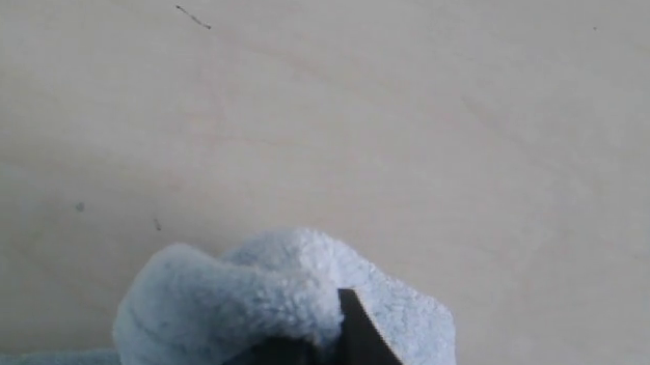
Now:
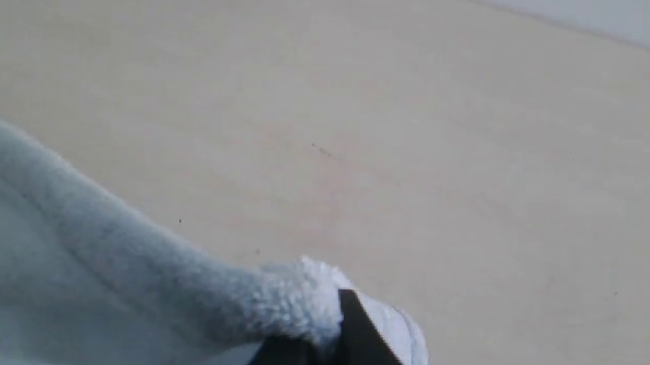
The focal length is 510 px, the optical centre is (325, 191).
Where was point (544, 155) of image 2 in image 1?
[560, 18]
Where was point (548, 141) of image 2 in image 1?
out of view
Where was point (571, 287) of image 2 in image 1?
[584, 238]
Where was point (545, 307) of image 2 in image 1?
[543, 272]
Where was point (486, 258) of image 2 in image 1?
[459, 198]
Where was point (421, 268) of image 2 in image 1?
[355, 218]
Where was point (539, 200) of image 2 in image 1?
[546, 97]
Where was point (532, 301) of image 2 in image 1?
[524, 263]
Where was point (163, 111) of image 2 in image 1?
out of view
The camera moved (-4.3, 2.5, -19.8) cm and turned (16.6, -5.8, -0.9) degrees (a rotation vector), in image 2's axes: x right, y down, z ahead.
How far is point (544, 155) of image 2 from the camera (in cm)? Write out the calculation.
In image 1: (560, 18)
Lens distortion: small
With the camera's turn undone = (560, 18) rotated by (-16.6, 5.8, 0.9) degrees = (613, 171)
Disparity in x = 613 - 544 = 69 px
Pixels from centre = 613 - 325 = 288 px
Depth = (focal length * move right - pixels from centre * move ahead) / disparity = (510 * (-4.3) - 288 * (-19.8)) / 69 = (-2193 - (-5702.4)) / 69 = 3509.4 / 69 = 50.9 cm
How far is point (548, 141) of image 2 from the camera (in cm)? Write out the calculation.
In image 1: out of view, so can't triangulate
Depth: about 51.8 cm
